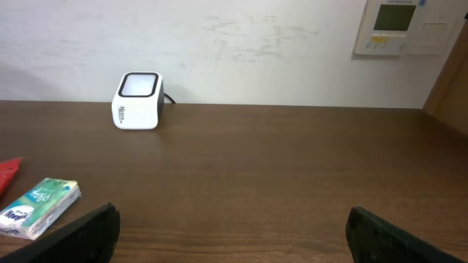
Prompt: How big is the sideways gap from the hand to the green packet, and which way? Use a full sentence.
Response: Taken left-right from the claw, the green packet is located 22.6 centimeters to the left.

Prompt: How far does the hand have to reach forward to get level with the green packet? Use a full sentence.
Response: To be level with the green packet, the gripper must still advance 12.4 centimeters.

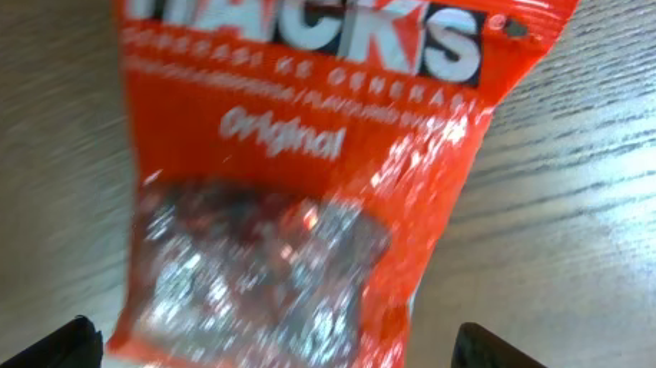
Prompt: How big is the sideways gap from the hand to the bag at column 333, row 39, and which way? Use a full sentence.
Response: Taken left-right from the claw, the bag is located 1.3 centimeters to the right.

Prompt: How far does the hand have to reach forward to get level with the bag? Use a full sentence.
Response: To be level with the bag, the gripper must still advance 3.8 centimeters.

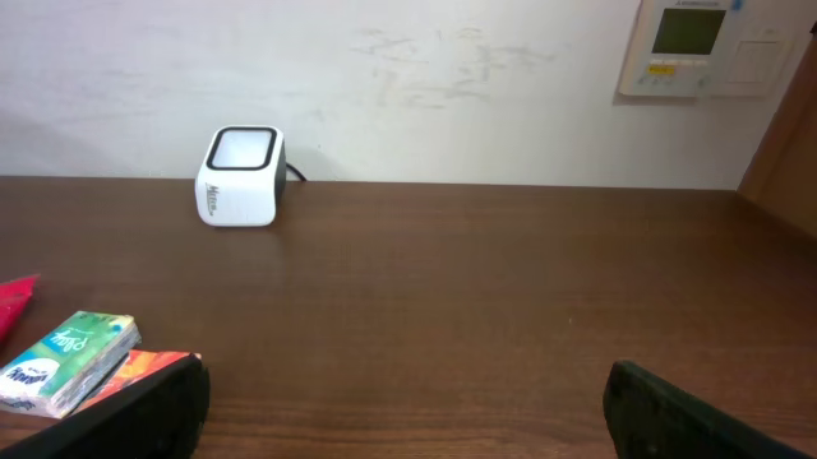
Prompt: How big is the sideways gap from the hand to the crinkled red packet at column 23, row 288, and which way? Use a full sentence.
Response: Taken left-right from the claw, the crinkled red packet at column 23, row 288 is located 32.0 centimeters to the left.

Prompt: How far does the hand have to reach forward to get level with the crinkled red packet at column 23, row 288? Use a full sentence.
Response: To be level with the crinkled red packet at column 23, row 288, the gripper must still advance 21.6 centimeters.

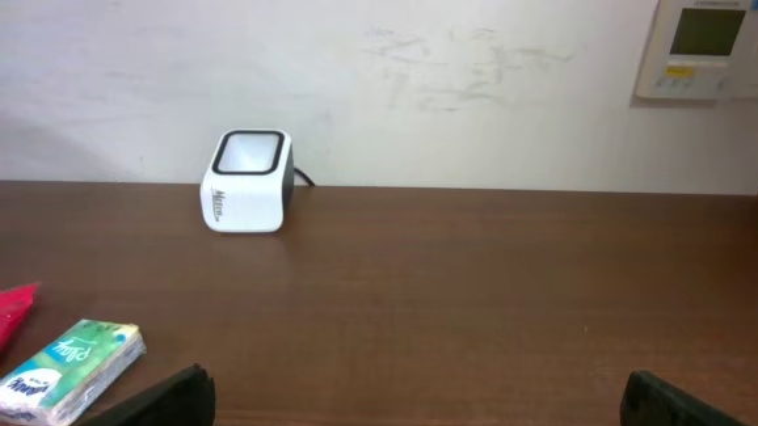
Prompt: How big is the sideways gap from the hand to the green packet, and which way? Use a full sentence.
Response: Taken left-right from the claw, the green packet is located 22.6 centimeters to the left.

Prompt: How far does the hand have to reach forward to get level with the green packet? Use a full sentence.
Response: To be level with the green packet, the gripper must still advance 12.4 centimeters.

